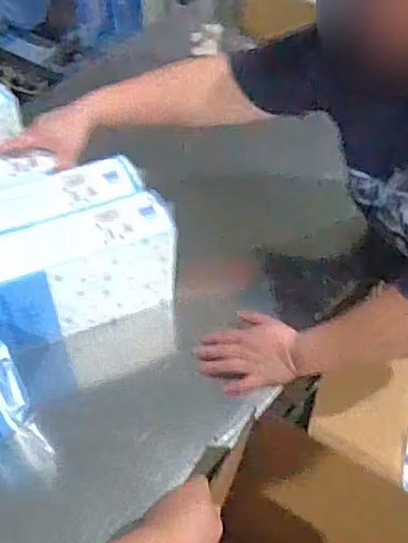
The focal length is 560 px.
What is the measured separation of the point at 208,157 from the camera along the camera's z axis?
1.074 m

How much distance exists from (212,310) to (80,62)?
1.322m

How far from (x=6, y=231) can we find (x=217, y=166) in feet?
1.469

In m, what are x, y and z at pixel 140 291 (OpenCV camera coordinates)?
(-0.096, 0.032, 0.840)

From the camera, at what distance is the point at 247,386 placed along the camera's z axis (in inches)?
30.41

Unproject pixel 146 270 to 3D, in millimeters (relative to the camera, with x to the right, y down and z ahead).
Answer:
(-82, 0, 804)

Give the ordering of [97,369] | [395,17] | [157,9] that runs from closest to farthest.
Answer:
[395,17] → [97,369] → [157,9]

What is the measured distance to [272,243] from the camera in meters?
1.072

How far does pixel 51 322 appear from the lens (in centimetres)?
79.7

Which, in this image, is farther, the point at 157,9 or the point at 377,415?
the point at 157,9

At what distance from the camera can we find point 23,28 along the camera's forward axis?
2.181 meters

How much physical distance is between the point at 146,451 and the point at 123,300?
0.238 m

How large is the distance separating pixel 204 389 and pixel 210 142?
496 mm

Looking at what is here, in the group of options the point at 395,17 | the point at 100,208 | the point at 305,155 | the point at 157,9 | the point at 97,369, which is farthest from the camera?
the point at 157,9

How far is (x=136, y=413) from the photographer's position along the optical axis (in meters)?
0.751

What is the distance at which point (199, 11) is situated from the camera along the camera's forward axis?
1.831 metres

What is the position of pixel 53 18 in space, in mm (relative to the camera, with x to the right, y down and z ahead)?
(-529, -864, 2079)

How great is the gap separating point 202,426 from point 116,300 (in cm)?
23.3

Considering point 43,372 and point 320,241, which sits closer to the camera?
point 43,372

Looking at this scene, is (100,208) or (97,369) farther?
(97,369)

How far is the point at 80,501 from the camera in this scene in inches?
27.08

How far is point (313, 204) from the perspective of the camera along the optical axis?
1.031 meters

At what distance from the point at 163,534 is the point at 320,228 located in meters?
0.671
